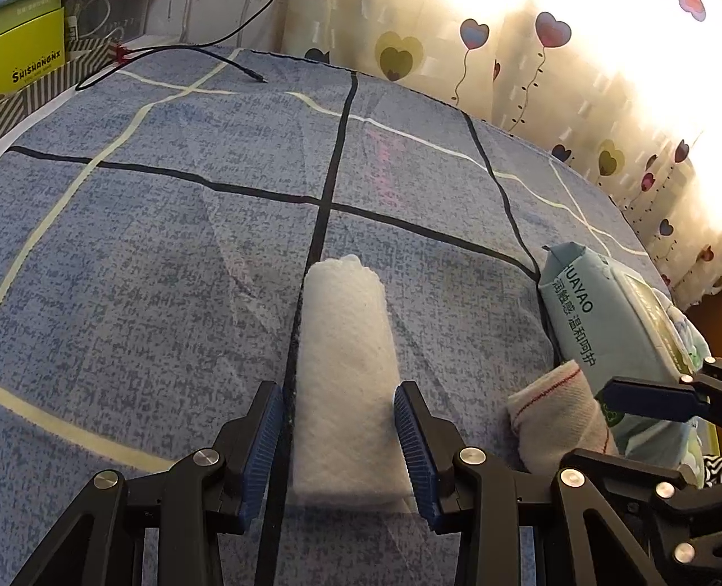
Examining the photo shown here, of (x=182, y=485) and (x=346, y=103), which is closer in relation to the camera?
(x=182, y=485)

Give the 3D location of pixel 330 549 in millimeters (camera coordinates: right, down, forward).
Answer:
(-9, 93, 100)

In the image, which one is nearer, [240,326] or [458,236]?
[240,326]

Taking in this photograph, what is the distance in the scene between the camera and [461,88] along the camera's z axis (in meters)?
0.43

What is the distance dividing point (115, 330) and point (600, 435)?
220 mm

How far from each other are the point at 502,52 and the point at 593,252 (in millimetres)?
427

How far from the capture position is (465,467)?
2.89 inches

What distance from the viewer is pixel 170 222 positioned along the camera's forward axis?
6.35 inches

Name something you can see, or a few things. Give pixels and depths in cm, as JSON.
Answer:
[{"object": "rolled white towel", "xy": [343, 375], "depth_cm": 12.4}, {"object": "blue checked cloth", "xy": [112, 263], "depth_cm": 13.6}]

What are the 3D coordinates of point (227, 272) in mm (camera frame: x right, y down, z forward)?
(-63, -10, 155)

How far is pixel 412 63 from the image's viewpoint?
399 millimetres

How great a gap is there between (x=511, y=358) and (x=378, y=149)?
0.20 metres

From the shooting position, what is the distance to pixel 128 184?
0.545 ft

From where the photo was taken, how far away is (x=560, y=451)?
12.2cm

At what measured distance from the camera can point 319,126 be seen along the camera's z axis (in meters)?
0.27

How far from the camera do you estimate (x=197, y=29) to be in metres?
0.41

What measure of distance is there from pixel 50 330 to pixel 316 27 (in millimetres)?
448

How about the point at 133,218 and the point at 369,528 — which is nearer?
the point at 369,528
